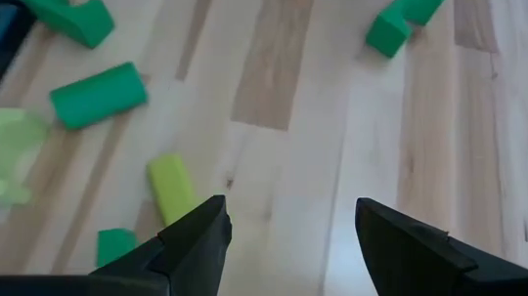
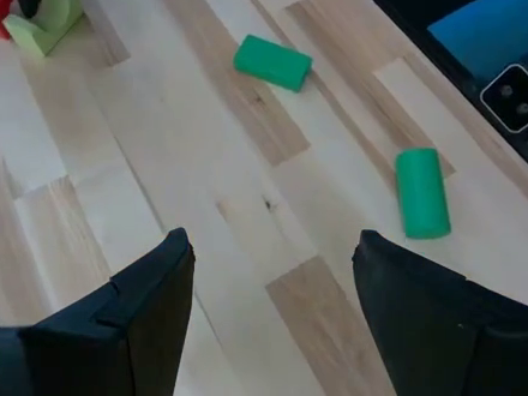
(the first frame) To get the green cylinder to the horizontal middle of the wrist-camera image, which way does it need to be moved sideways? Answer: right
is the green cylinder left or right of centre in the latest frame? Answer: right
